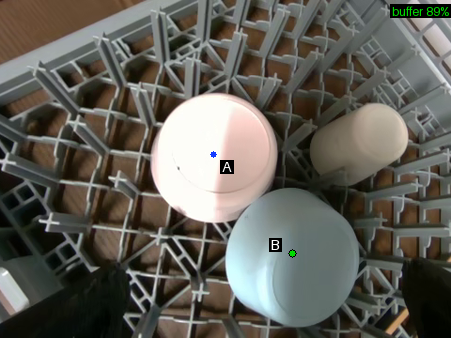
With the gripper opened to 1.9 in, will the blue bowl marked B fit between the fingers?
no
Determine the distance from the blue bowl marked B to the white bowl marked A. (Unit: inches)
3.9 in
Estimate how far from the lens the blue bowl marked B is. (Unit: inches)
9.2 in
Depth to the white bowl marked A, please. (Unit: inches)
9.8 in
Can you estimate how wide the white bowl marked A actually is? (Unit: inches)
4.4 in
